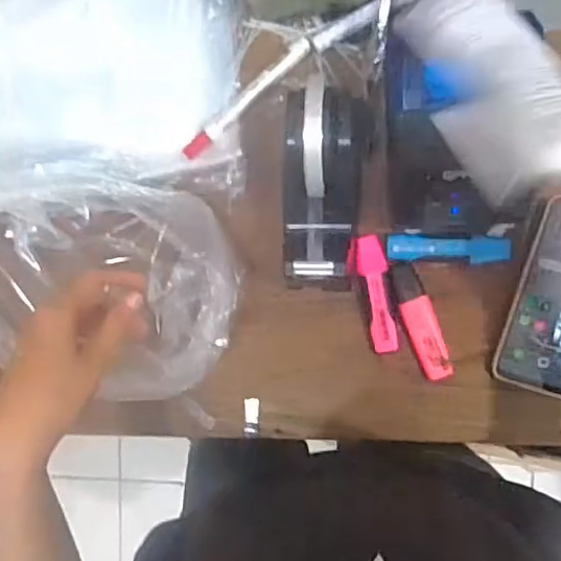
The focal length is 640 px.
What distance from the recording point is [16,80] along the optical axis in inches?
23.36

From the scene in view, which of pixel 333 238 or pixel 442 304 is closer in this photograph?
pixel 333 238

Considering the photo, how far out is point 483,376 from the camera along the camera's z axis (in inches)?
22.17

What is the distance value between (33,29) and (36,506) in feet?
1.401

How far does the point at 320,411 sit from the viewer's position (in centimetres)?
58.7

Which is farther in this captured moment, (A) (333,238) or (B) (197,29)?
(B) (197,29)

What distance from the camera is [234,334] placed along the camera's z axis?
0.597m

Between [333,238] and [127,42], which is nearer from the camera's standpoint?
[333,238]

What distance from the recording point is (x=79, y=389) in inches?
14.91

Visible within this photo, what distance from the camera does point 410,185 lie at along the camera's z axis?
1.794ft

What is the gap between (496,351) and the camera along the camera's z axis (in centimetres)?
56.2

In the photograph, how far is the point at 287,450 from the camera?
586 mm

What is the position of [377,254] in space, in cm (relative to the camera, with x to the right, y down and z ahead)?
(8.5, -2.1, 56.4)

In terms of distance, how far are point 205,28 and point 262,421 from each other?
0.358 metres

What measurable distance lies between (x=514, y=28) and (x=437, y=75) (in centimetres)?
5.4

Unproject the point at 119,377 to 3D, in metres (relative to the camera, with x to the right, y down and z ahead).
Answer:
(-0.137, 0.084, 0.534)

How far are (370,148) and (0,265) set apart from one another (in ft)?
1.157

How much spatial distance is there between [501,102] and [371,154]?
16.8 cm

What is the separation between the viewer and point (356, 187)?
1.913 ft

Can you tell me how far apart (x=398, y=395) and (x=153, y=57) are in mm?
379

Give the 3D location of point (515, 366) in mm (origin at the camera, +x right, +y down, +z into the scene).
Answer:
(206, 76, 556)
